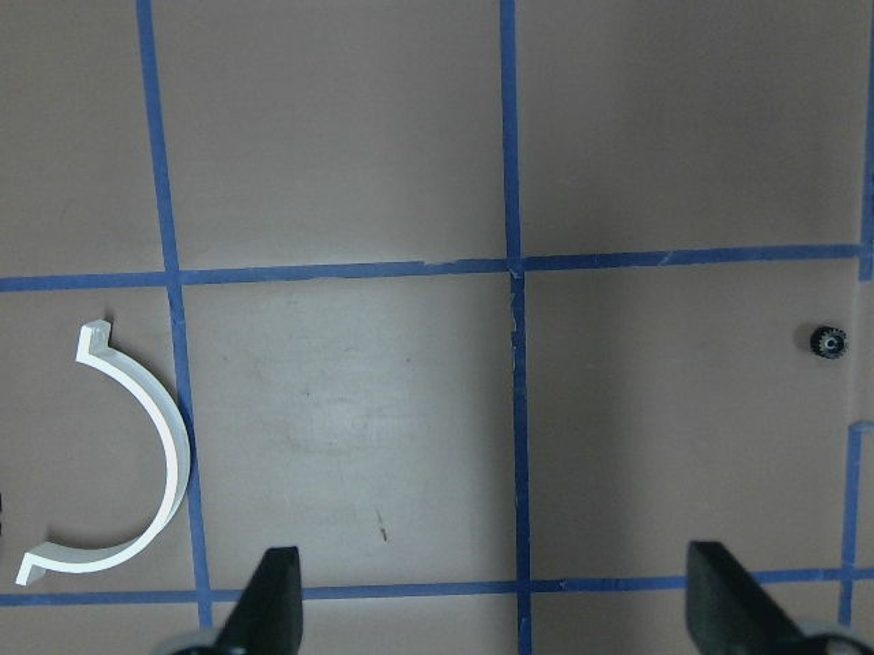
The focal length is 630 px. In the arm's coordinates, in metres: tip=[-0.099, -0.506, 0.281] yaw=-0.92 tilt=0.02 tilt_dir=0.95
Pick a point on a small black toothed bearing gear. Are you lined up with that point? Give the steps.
Small black toothed bearing gear: at (829, 341)
Where the gripper would land: (463, 370)
Offset right in the picture ≈ 0.255 m
Offset up in the picture ≈ 0.015 m
Picture right, in the arm's axes = (cos(yaw), sin(yaw)) = (cos(-0.92), sin(-0.92)) = (0.606, -0.796)
Picture up, in the arm's axes = (-sin(yaw), cos(yaw)) = (0.796, 0.606)
Move = offset right × picture right + offset up × picture up = 0.255 × (0.606, -0.796) + 0.015 × (0.796, 0.606) = (0.166, -0.194) m
Goal = tip + move = (-0.099, -0.506) + (0.166, -0.194) = (0.067, -0.700) m
Distance to move = √(0.166² + (-0.194)²) = 0.255 m
Lined up (within 0.02 m)? 0.255 ≥ 0.02, so no
